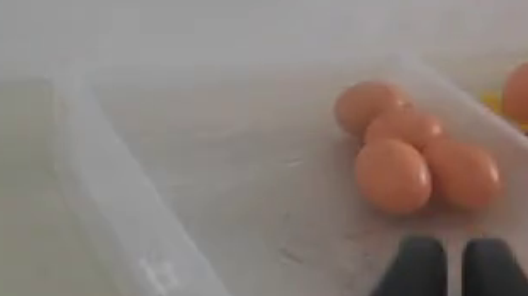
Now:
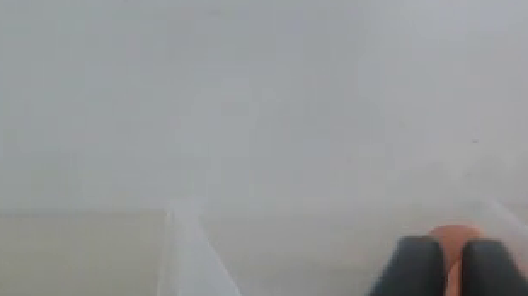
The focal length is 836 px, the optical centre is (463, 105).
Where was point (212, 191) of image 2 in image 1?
[105, 58]
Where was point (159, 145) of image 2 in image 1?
[38, 11]
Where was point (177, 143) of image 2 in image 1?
[59, 8]
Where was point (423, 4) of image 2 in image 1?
out of view
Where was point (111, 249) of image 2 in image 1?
out of view
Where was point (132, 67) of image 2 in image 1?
out of view
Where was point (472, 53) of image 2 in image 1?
out of view
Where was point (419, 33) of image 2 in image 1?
out of view
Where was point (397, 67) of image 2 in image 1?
out of view
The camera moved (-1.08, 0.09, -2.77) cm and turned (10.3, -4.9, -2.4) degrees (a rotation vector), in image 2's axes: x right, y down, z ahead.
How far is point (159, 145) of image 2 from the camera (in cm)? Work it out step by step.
Match in image 1: (38, 11)
Lens distortion: too large to triangulate
Estimated depth ~ 63.9 cm
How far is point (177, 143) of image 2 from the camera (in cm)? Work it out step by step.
Match in image 1: (59, 8)
Lens distortion: too large to triangulate
Estimated depth ~ 64.3 cm
